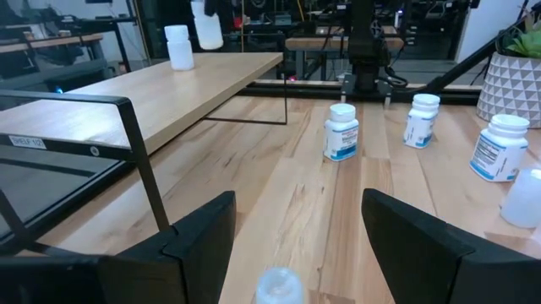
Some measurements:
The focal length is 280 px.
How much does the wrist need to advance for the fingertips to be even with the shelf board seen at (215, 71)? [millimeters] 319 millimeters
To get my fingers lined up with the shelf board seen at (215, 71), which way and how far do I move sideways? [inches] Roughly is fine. Left by 4 inches
